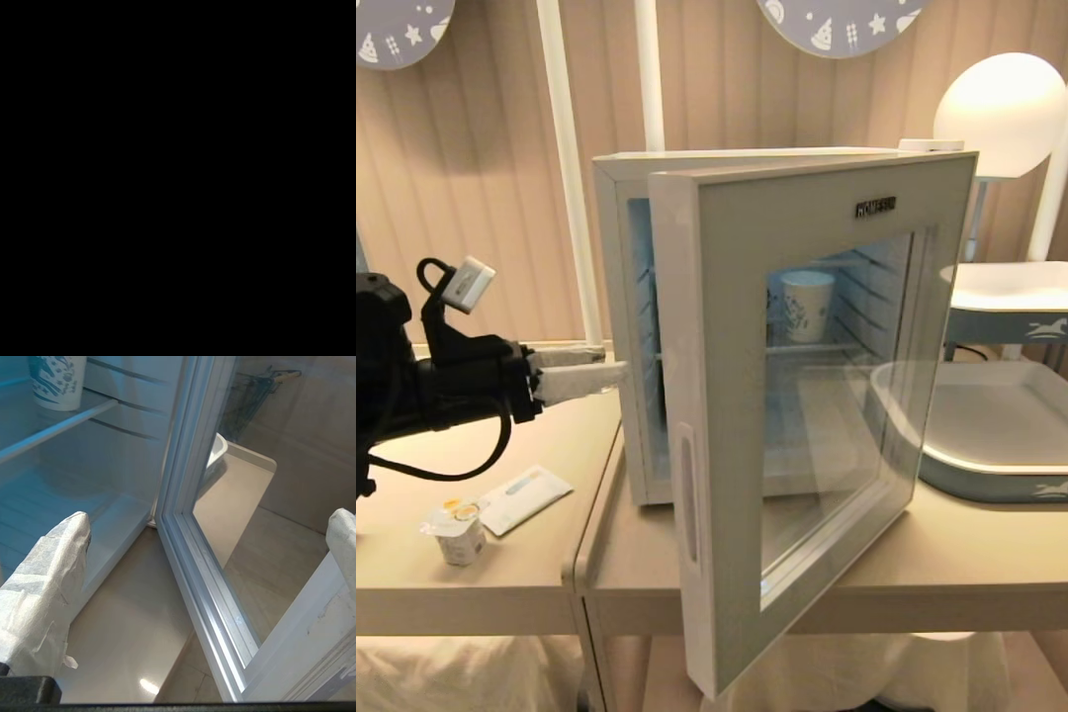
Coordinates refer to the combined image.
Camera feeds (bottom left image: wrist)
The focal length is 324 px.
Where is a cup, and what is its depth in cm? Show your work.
Position in the image: (57, 380)
Edge pixels: (32, 383), (83, 383)
Size in the image = 83 − 32 = 51 px
Real size ≈ 5.5 cm
Depth = focal length × real size ÷ size in the image = 324 × 5.5 ÷ 51 = 34.9 cm
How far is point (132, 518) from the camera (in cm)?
52.5
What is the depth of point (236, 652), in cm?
38.8
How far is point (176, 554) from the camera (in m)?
0.51
